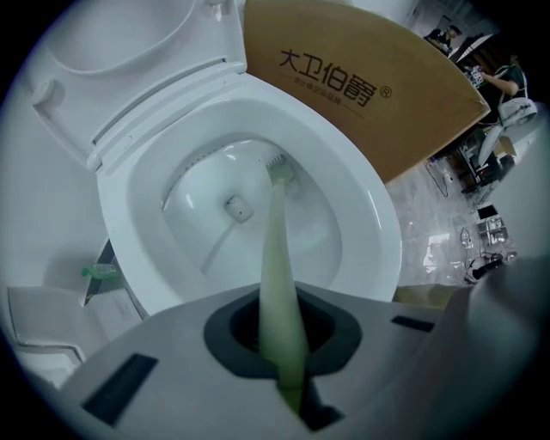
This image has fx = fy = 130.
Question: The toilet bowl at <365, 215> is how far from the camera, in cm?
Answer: around 13.9cm

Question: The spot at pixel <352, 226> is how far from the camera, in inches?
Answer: around 6.4in

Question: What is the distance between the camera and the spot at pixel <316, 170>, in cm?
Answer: around 18.9cm

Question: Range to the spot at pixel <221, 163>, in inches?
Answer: around 10.9in

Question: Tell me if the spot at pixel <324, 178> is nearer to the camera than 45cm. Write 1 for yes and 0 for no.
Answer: 1

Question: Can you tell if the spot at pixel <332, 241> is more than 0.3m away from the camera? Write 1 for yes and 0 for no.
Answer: 0

